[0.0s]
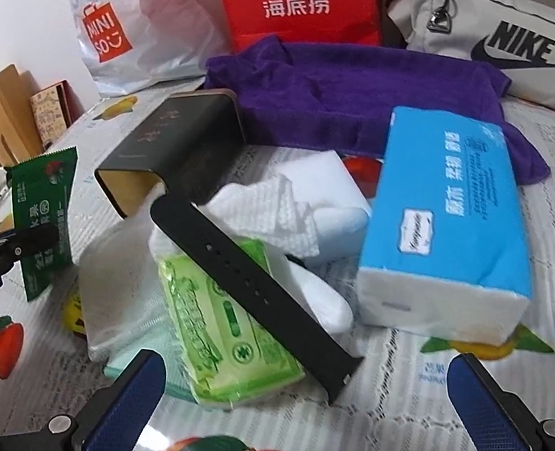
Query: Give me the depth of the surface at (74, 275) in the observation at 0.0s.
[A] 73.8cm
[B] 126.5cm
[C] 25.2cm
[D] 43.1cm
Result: [C]
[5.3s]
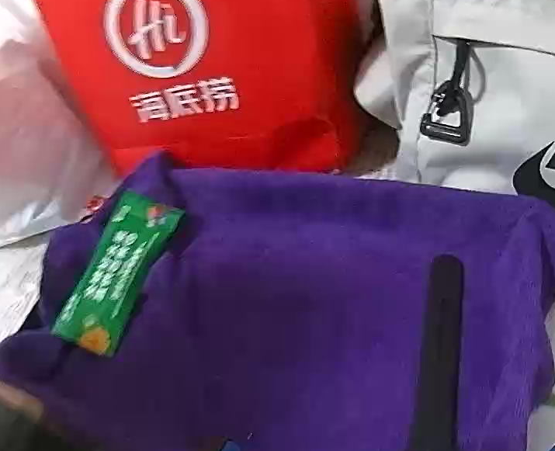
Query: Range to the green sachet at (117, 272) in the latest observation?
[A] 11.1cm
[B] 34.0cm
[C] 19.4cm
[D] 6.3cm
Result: [B]
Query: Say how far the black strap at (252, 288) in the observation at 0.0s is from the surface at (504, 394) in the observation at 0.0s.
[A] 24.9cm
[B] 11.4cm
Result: [B]
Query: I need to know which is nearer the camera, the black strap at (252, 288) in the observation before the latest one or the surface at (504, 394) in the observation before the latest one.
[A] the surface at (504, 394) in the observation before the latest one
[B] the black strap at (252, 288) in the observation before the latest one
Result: [A]
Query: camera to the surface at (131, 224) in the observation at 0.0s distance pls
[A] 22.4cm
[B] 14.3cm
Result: [A]
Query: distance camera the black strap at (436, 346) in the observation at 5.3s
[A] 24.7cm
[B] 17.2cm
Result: [A]
